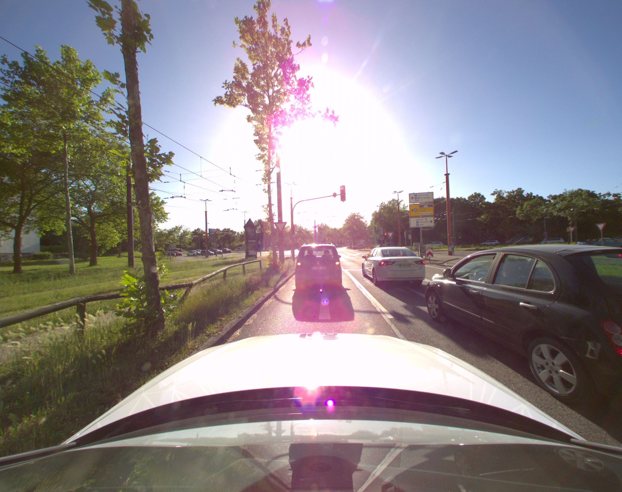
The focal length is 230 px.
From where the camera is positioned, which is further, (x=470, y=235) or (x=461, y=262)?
(x=470, y=235)

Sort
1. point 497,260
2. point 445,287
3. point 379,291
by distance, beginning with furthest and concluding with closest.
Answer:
point 379,291
point 445,287
point 497,260

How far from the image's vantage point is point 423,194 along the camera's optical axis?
72.2ft

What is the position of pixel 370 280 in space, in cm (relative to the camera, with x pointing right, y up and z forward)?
(242, -155, 1018)

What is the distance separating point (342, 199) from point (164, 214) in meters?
25.3

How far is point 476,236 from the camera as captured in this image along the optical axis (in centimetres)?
6238

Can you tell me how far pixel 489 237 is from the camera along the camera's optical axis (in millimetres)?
60609

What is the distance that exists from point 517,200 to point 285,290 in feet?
241

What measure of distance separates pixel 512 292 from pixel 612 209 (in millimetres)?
76995

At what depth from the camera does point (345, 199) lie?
16.9 metres

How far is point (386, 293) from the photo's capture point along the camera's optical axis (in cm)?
757

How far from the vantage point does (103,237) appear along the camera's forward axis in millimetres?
32406

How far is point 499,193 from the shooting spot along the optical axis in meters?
61.9

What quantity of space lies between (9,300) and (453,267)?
41.4 feet

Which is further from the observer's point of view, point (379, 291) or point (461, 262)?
point (379, 291)

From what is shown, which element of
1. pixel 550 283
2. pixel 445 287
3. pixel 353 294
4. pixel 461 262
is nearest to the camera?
pixel 550 283

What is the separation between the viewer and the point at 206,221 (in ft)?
168

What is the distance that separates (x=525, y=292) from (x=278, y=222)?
13140mm

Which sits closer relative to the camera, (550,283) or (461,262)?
(550,283)

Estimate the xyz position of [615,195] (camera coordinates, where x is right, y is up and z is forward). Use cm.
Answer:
(6495, 1050, 5035)

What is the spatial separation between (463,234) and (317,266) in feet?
233

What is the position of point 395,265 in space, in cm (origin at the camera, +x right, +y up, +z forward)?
(282, -74, 822)

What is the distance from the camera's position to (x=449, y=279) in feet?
13.8
